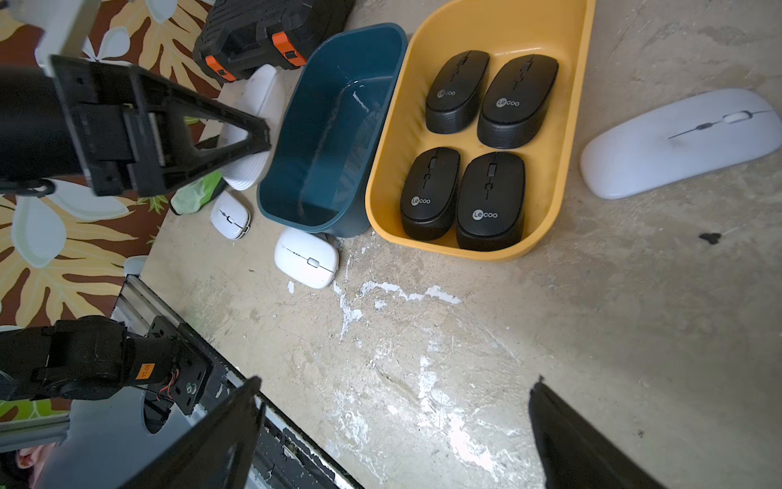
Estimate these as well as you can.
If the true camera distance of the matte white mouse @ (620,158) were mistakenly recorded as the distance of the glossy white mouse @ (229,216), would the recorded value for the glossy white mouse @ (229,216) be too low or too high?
too low
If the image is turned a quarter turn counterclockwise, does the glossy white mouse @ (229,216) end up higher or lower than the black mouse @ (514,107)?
lower
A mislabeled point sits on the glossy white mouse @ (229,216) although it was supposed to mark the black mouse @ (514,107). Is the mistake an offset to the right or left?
left
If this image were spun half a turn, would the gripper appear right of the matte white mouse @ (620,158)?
yes
